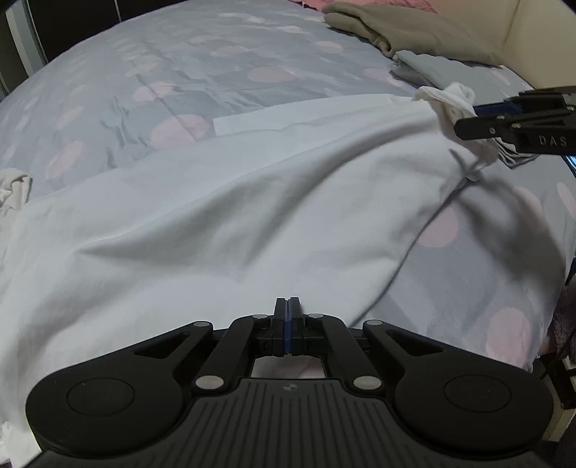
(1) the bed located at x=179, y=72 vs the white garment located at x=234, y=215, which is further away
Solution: The bed.
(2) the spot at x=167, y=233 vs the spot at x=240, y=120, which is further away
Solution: The spot at x=240, y=120.
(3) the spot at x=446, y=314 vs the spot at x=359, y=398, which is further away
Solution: The spot at x=446, y=314.
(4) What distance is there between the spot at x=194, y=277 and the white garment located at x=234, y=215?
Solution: Approx. 5 cm.
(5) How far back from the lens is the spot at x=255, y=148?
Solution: Approx. 20 cm.
